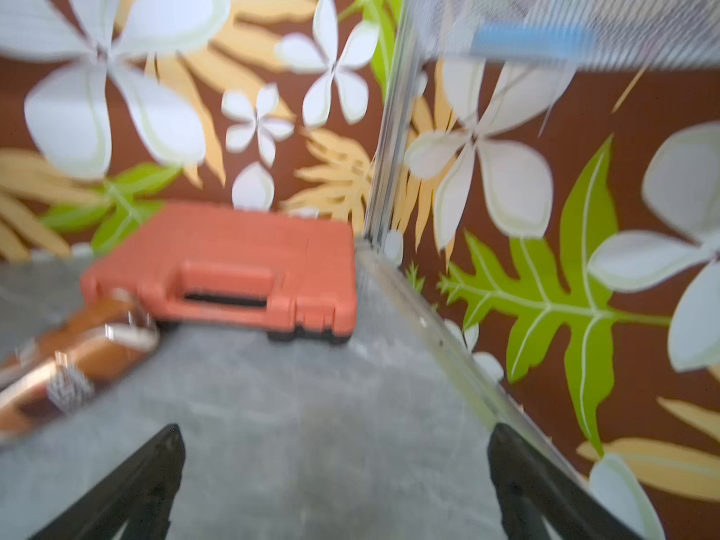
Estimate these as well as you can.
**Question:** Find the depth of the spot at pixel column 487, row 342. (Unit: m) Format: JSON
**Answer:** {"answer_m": 0.393}

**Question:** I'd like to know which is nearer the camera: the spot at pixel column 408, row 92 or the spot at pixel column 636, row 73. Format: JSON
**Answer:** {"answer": "spot at pixel column 636, row 73"}

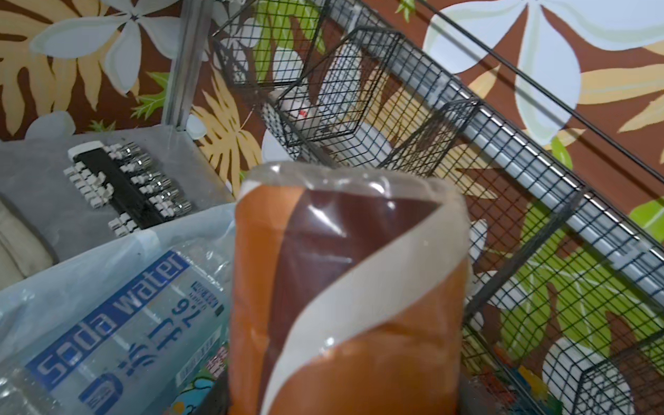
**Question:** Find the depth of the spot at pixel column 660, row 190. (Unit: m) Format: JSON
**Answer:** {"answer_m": 0.284}

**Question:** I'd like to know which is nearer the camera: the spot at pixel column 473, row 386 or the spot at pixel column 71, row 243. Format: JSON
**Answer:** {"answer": "spot at pixel column 473, row 386"}

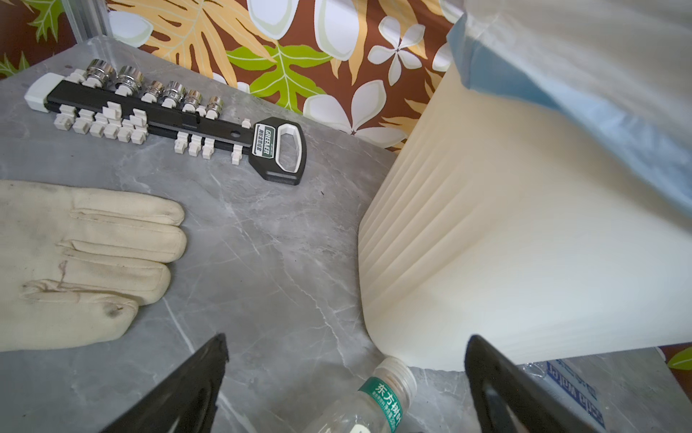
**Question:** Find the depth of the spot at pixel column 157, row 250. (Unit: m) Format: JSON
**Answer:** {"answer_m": 0.233}

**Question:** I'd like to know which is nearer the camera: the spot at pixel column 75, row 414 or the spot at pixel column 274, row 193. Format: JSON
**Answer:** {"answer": "spot at pixel column 75, row 414"}

